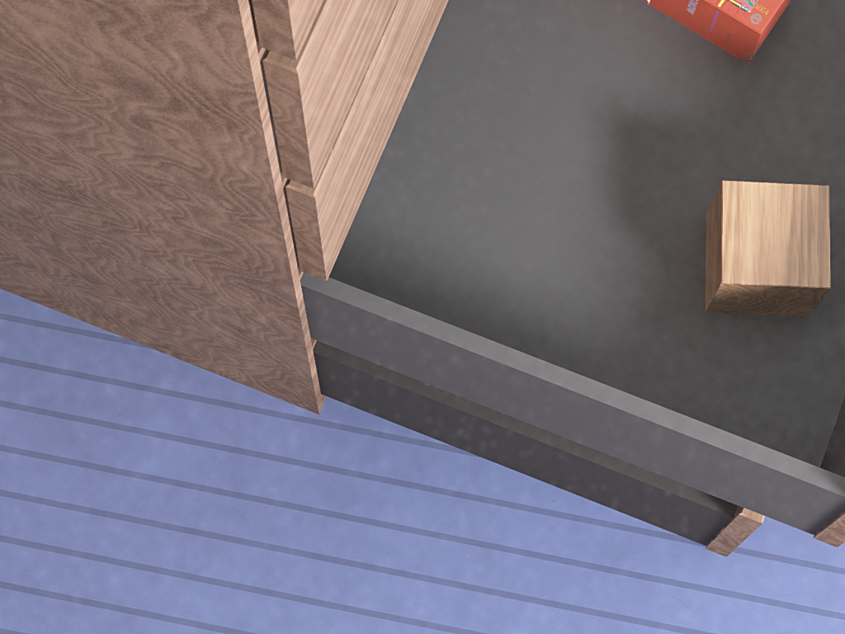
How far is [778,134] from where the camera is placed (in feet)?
3.150

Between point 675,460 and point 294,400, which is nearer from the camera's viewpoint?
point 675,460

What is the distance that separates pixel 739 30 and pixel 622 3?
0.067m

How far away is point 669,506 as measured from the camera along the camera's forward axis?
970mm

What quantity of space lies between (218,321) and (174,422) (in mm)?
134

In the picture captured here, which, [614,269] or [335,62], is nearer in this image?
[335,62]

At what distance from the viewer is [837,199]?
951 mm

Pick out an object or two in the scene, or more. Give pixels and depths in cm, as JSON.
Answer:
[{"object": "cube", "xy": [767, 248], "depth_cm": 89.0}]

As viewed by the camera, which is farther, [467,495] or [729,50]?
[467,495]

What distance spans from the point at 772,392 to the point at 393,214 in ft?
0.672

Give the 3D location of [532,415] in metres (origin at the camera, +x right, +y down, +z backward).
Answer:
(0.052, 0.047, -0.904)

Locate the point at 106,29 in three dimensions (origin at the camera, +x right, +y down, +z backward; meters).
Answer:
(-0.100, -0.091, -0.605)

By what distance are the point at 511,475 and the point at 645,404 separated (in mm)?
218

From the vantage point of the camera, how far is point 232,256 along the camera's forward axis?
805 millimetres

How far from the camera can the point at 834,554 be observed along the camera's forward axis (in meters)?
1.030

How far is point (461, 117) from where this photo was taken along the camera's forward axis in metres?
0.961

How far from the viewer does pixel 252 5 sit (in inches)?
22.31

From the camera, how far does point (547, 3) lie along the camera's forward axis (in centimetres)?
97.8
